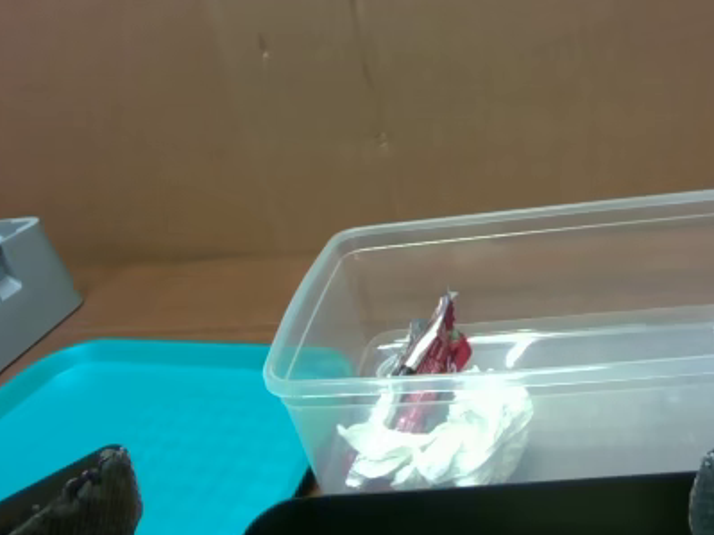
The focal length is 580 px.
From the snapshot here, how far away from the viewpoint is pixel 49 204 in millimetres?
756

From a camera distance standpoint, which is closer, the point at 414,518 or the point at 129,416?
the point at 414,518

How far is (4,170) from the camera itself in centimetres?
74.8

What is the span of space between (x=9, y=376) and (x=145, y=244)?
234 millimetres

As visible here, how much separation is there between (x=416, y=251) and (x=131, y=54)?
406 millimetres

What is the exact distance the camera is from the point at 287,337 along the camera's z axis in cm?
30.9

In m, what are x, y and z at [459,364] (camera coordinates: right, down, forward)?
(0.071, 0.067, 0.398)

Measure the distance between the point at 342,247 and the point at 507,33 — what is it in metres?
0.271

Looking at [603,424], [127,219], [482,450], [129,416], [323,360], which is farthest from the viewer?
[127,219]

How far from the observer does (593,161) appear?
55.3 cm

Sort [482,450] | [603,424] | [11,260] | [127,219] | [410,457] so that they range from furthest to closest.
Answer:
[127,219] > [11,260] > [410,457] > [482,450] > [603,424]

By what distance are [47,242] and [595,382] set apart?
1.931 ft

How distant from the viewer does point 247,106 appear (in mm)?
622

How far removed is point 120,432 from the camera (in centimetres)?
43.9

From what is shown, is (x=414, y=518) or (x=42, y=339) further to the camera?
(x=42, y=339)

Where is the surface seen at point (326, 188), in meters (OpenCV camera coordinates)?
(-0.031, -0.086, 0.643)

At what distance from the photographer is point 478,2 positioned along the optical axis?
1.689 ft

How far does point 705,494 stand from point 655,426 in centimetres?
18.1

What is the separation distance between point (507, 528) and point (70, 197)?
2.174 ft

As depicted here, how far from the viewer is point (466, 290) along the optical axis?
43.3cm

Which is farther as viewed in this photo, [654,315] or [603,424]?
[654,315]

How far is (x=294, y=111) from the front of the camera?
0.610 m

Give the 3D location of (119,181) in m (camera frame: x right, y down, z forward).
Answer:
(-0.278, -0.101, 0.711)
